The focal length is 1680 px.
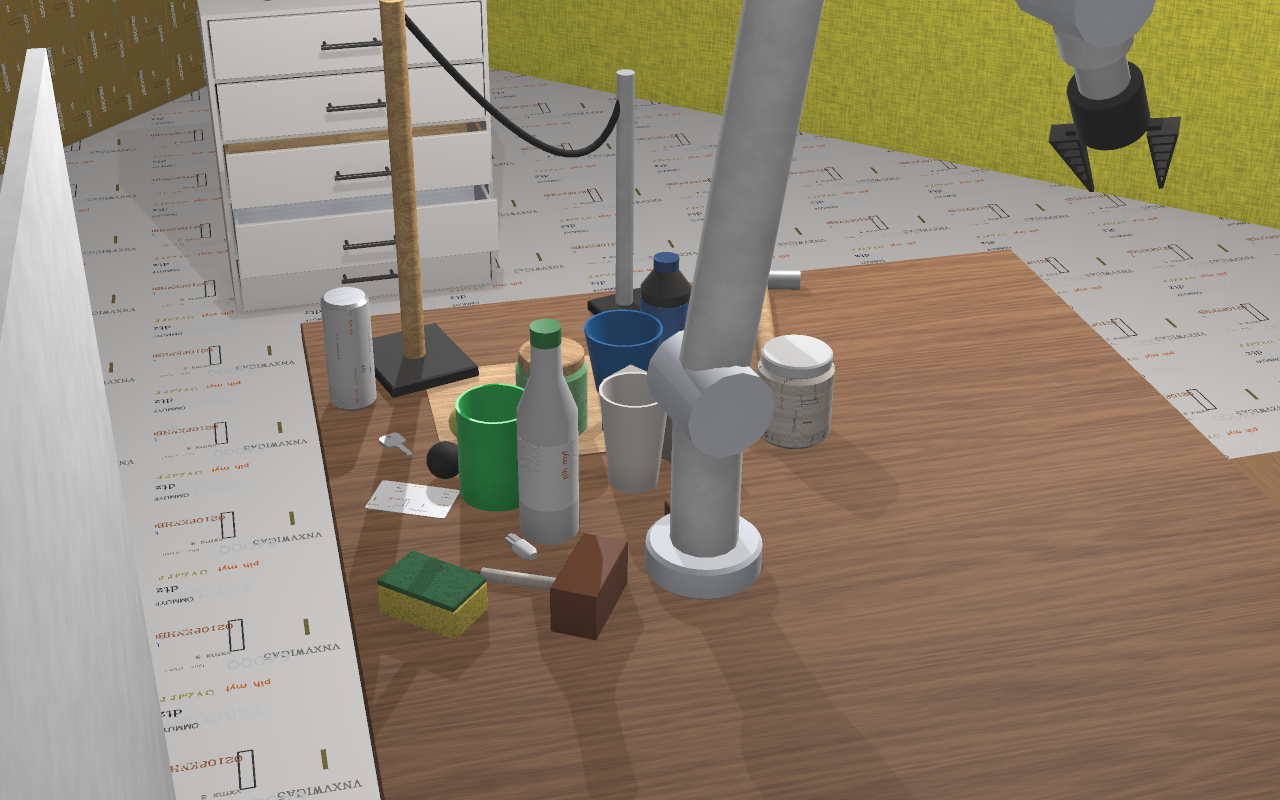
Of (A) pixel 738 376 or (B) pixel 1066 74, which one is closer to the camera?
(A) pixel 738 376

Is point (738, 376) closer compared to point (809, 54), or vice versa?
point (809, 54)

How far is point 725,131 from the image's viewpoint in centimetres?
141.7

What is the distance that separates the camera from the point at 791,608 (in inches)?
62.51

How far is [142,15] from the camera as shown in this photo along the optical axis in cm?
480.8

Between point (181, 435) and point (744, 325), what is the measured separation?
2.138m

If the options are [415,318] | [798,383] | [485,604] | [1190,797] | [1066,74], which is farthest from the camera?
[1066,74]

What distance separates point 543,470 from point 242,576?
1.477 metres

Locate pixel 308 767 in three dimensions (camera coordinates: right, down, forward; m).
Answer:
(-0.502, 0.557, 2.537)

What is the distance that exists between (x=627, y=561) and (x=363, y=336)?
0.446 metres

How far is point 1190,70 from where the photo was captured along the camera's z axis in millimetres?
4219

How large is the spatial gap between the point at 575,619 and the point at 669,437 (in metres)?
0.312

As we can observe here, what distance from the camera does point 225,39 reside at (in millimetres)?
3491

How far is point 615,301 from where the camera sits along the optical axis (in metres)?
2.099

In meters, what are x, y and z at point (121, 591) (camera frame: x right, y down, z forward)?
(-0.610, 0.225, 1.971)

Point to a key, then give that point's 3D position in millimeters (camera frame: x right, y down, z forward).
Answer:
[395,442], at (-267, 46, 1832)

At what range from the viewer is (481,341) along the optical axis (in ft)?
6.697

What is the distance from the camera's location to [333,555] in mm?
3011

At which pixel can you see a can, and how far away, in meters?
(348, 348), 1.850 meters
